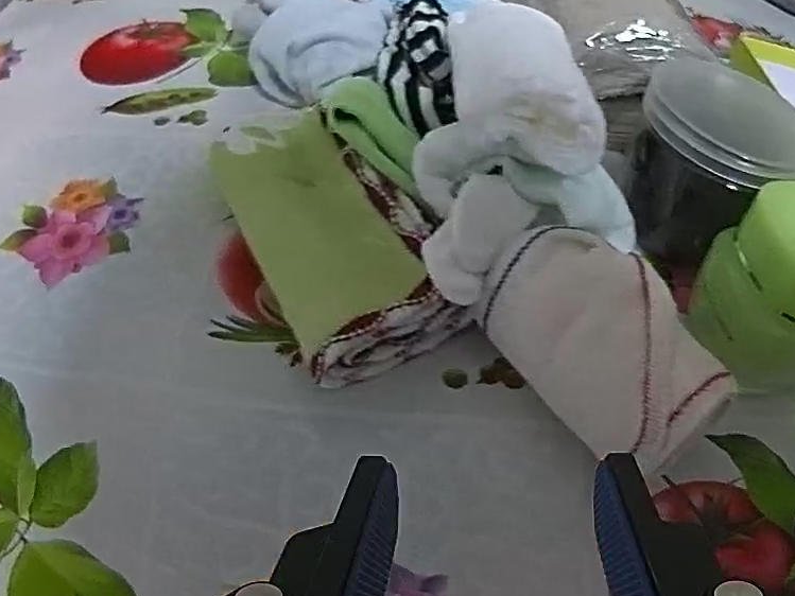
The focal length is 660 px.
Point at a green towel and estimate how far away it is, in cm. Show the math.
Location: (330, 261)
Endpoints: (253, 254), (363, 188)
Size in pixels = sqrt((363 - 253)**2 + (254 - 188)**2) = 128 px
Actual size ~ 3.9 cm
Distance = focal length * actual size / size in pixels = 660 * 3.9 / 128 = 20.1 cm
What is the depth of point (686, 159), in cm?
21.5
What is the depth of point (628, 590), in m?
0.090
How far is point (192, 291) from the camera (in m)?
0.204
